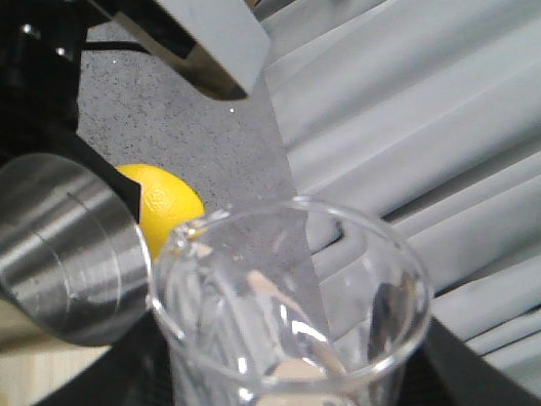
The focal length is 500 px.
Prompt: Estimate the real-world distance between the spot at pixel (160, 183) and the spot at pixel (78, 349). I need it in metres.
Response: 0.25 metres

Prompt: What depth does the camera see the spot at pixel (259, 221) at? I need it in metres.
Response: 0.11 metres

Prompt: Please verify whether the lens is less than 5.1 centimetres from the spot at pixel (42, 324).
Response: no

